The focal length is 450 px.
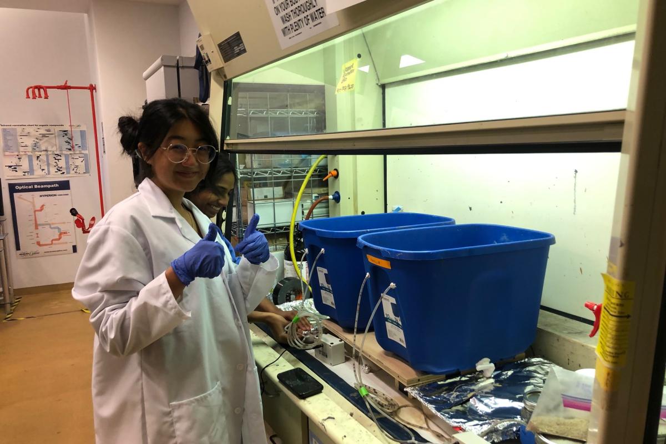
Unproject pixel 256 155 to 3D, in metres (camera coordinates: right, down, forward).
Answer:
(-0.38, -0.33, 2.18)

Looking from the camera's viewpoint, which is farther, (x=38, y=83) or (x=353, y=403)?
(x=38, y=83)

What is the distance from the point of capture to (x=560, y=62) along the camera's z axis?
127 cm

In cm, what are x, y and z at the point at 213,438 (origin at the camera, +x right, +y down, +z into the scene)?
(-30, 55, 113)

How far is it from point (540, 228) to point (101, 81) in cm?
390

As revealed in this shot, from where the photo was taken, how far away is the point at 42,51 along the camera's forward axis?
4496 millimetres

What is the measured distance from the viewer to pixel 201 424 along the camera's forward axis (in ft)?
3.61

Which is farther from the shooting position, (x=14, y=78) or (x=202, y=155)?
(x=14, y=78)

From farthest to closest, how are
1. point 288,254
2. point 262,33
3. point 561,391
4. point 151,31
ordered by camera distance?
point 151,31 > point 288,254 > point 262,33 > point 561,391

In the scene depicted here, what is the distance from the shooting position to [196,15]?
5.43 feet

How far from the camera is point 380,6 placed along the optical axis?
886 millimetres

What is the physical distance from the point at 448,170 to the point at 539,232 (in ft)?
1.95

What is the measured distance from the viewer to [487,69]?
148 cm

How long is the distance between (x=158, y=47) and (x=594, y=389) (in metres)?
4.53

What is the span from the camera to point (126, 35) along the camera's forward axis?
402 centimetres

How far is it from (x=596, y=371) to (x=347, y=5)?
80 centimetres

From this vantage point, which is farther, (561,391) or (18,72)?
(18,72)

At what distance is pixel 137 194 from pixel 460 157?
1.14 m

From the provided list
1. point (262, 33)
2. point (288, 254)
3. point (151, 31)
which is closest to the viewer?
point (262, 33)

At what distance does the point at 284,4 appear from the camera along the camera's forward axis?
3.87ft

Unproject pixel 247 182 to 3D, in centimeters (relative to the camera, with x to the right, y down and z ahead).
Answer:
(-42, -20, 219)

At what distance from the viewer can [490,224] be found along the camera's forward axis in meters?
1.45

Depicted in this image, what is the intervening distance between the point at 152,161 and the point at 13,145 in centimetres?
439
